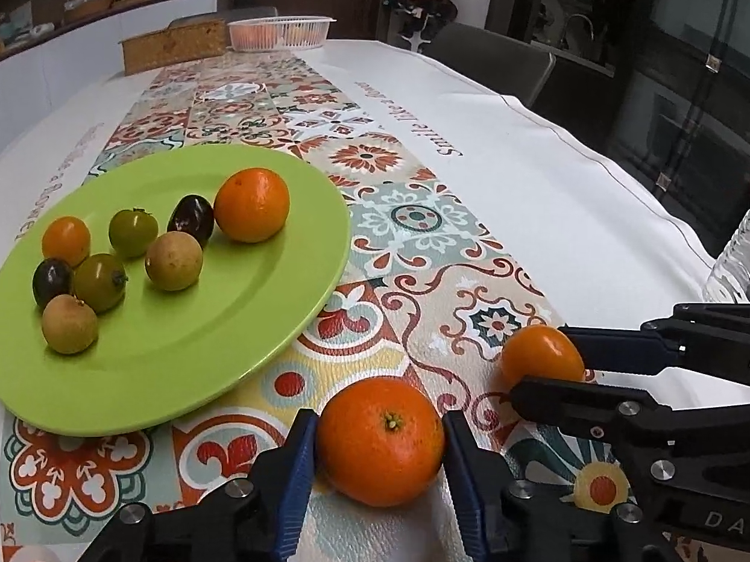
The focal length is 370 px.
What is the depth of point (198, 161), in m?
0.219
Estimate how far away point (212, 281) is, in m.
0.164
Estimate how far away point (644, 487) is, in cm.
6.9
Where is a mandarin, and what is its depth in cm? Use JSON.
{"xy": [380, 440], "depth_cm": 9.7}
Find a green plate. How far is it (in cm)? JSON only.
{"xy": [173, 362], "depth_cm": 12.4}
